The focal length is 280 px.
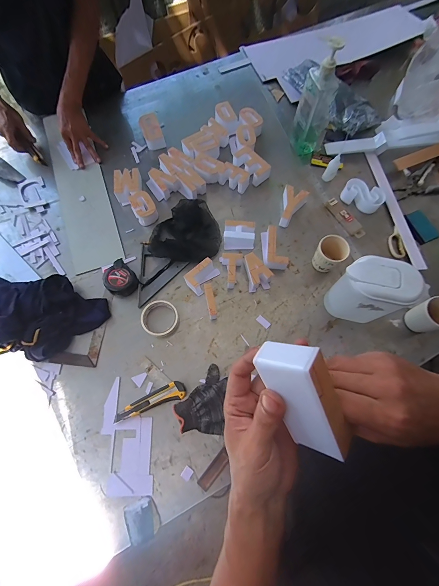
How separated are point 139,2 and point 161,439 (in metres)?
1.95

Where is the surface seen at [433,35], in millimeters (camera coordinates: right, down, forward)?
(603, -724, 777)

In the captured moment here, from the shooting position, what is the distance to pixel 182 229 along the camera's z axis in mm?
766

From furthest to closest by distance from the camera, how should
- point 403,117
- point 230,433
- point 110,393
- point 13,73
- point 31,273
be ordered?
1. point 403,117
2. point 13,73
3. point 31,273
4. point 110,393
5. point 230,433

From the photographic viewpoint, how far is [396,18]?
3.806 feet

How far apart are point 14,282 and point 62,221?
215mm

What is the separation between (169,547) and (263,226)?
1409 millimetres

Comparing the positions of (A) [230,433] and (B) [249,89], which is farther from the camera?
(B) [249,89]

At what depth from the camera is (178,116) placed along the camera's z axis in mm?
966

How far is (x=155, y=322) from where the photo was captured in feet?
2.29

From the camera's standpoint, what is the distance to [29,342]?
2.131 feet

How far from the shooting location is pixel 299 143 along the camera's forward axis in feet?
2.85

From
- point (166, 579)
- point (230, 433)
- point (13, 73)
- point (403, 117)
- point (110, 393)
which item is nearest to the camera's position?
point (230, 433)

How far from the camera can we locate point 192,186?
79.5cm

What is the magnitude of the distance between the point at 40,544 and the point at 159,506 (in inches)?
13.05

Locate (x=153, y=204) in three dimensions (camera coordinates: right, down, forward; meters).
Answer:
(-0.185, -0.249, 0.776)

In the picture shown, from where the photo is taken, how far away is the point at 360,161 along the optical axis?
2.887 feet

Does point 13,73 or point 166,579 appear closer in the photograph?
point 13,73

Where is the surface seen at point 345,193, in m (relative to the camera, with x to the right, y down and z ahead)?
(0.372, -0.292, 0.812)

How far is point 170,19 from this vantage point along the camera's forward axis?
4.862ft

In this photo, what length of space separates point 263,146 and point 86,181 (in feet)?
1.91

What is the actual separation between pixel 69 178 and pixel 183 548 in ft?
5.07

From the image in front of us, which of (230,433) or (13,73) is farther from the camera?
(13,73)
